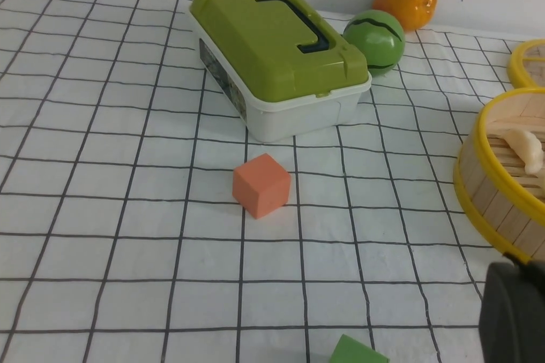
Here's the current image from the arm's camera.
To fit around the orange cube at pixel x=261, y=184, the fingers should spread 52mm.
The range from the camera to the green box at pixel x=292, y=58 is 440mm.
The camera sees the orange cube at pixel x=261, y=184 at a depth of 402mm.
